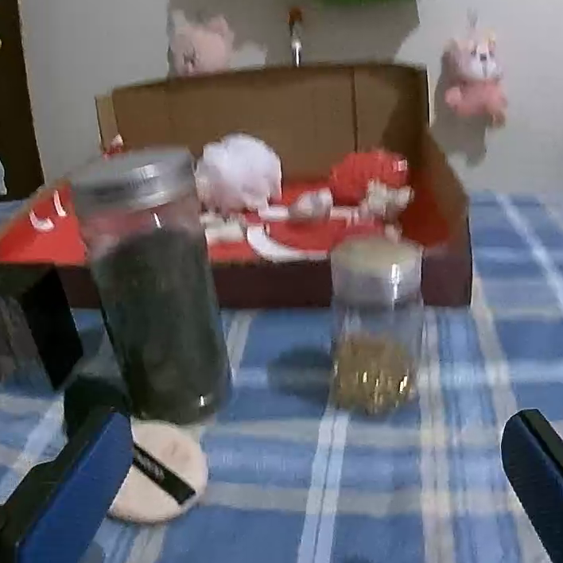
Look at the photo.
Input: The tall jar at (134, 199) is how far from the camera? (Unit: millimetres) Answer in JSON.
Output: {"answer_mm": 180}
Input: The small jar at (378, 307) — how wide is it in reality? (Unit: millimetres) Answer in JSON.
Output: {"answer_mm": 40}
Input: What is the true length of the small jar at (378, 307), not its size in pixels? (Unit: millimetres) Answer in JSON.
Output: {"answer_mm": 85}
